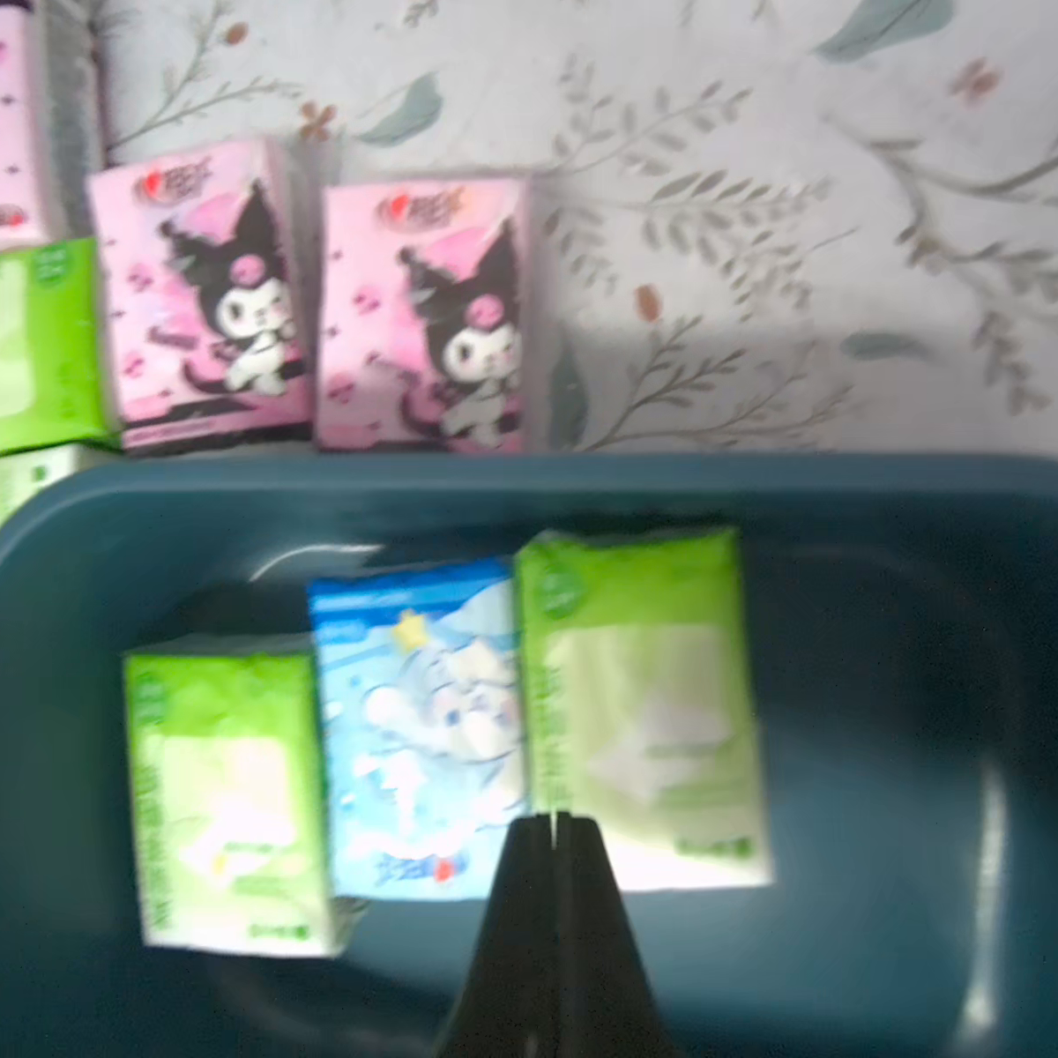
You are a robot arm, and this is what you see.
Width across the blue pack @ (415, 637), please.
I'd put it at 49 millimeters.
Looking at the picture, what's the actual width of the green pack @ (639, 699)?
roughly 49 millimeters
